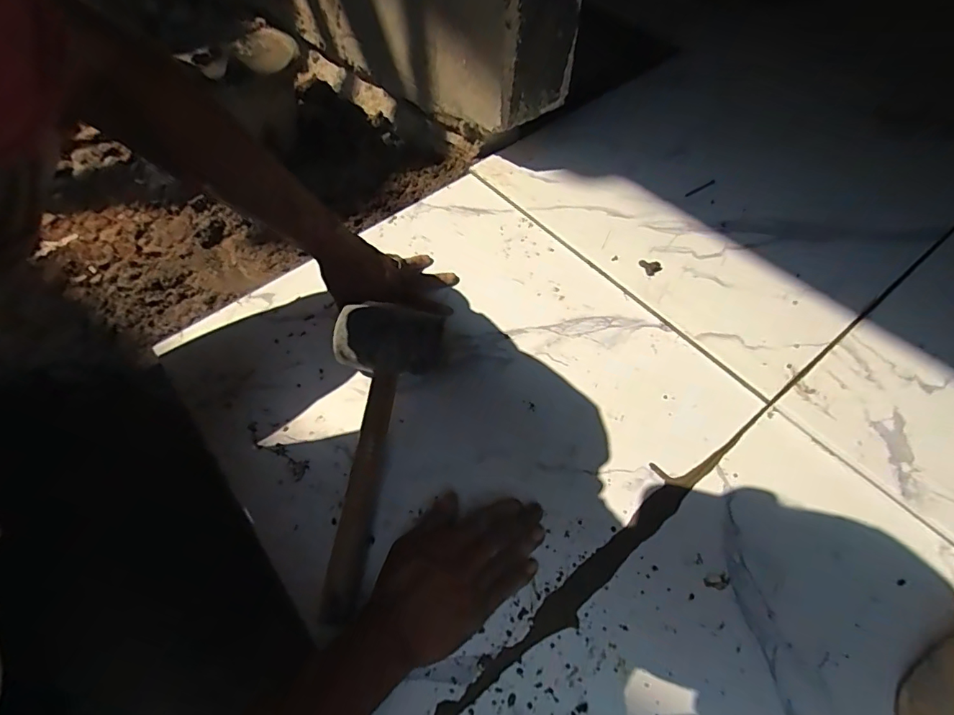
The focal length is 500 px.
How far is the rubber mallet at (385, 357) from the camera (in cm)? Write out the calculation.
Edges: (365, 301), (351, 617)
True size ≈ 30.6 cm
Apparent size = √((365 − 351)² + (617 − 301)²) = 316 px
Distance = focal length × true size ÷ apparent size = 500 × 30.6 ÷ 316 = 48.4 cm
